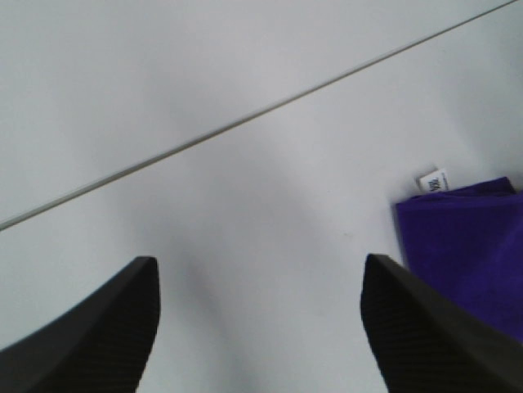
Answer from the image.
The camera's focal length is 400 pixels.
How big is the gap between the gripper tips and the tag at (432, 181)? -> 28.9 cm
